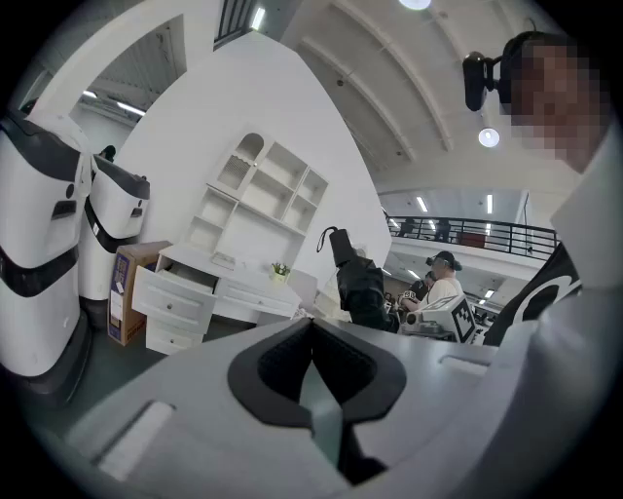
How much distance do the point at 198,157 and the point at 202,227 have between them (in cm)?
68.8

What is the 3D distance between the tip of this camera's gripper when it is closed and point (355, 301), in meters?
0.090

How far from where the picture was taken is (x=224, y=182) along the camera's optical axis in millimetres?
1061

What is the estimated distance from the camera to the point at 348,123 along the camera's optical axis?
13.534ft

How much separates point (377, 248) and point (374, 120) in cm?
469.3

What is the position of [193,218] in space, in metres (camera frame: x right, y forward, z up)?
(-0.943, 0.966, 0.227)

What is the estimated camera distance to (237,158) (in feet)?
3.441

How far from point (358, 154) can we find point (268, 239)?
1.944 meters

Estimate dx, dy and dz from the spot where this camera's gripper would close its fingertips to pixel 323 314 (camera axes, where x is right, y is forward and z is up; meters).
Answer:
(0.133, 1.622, -0.781)

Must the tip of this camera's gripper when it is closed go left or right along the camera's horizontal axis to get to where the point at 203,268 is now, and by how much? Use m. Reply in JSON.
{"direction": "left", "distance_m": 0.665}

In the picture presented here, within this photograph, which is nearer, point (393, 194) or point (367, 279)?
point (367, 279)

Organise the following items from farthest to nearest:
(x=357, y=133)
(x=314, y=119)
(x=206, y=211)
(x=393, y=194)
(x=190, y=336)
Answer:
(x=393, y=194), (x=357, y=133), (x=314, y=119), (x=206, y=211), (x=190, y=336)

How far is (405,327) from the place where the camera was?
0.648 ft

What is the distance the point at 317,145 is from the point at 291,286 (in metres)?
1.791

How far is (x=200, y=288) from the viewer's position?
79.1cm

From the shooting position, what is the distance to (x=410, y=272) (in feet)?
18.447

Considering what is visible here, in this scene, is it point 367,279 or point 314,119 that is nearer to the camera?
point 367,279

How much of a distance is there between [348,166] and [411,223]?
4.461 metres

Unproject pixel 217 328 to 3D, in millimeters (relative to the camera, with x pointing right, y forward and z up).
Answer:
(-999, 1274, -861)

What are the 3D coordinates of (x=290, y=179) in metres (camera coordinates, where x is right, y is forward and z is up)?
(-0.249, 1.579, 0.773)

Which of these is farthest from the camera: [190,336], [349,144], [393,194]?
[393,194]

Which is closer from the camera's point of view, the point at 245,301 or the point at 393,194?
the point at 245,301

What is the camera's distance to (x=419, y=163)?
4307 mm

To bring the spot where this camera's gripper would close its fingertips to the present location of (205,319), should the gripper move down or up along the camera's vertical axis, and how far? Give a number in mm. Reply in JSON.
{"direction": "down", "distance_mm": 294}

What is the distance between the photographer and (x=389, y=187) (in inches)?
195.27

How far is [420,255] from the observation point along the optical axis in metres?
4.318

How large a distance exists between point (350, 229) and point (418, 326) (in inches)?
82.21
